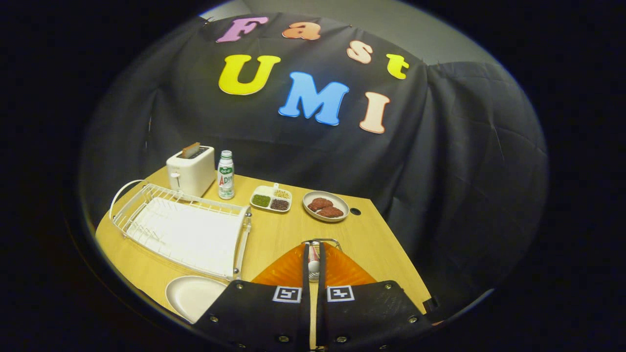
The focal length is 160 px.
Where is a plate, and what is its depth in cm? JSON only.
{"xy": [340, 204], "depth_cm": 68.0}
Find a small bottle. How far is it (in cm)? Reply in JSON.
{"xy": [225, 165], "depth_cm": 46.1}
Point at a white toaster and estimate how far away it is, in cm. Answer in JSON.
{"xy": [192, 169], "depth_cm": 39.2}
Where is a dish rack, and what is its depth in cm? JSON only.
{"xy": [192, 229], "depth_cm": 33.2}
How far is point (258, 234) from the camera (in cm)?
42.9
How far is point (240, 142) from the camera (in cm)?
79.3
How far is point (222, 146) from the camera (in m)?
0.78
